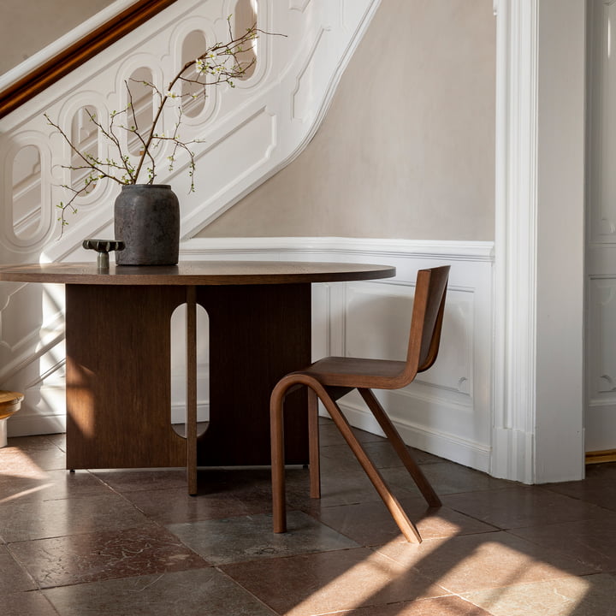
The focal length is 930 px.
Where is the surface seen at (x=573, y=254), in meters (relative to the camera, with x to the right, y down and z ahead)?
(0.97, -0.20, 3.43)

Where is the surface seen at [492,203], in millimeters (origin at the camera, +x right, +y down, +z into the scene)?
(701, -398, 3549)

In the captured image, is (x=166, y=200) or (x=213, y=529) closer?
(x=213, y=529)

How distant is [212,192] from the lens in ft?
14.8

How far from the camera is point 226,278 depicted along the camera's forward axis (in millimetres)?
2812

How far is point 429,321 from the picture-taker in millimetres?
2807

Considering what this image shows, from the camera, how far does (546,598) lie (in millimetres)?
2312

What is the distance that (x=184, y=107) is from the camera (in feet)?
19.3

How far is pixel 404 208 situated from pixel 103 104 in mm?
1469

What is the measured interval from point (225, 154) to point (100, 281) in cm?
181

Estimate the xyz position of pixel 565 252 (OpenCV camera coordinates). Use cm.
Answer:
(94, -20, 341)

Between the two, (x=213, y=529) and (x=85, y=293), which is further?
(x=85, y=293)

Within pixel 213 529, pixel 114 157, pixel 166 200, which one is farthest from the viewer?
pixel 114 157

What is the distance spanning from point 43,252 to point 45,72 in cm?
81

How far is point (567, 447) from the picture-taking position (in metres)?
3.48

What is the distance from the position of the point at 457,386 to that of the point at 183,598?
180 centimetres

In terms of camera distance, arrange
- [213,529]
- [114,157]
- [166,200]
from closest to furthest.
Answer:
[213,529] → [166,200] → [114,157]

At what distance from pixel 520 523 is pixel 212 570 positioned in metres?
1.03

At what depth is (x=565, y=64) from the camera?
132 inches

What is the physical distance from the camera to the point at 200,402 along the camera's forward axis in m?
4.62

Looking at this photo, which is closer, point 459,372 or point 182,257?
point 459,372

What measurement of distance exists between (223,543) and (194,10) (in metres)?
2.71

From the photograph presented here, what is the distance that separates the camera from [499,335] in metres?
3.51
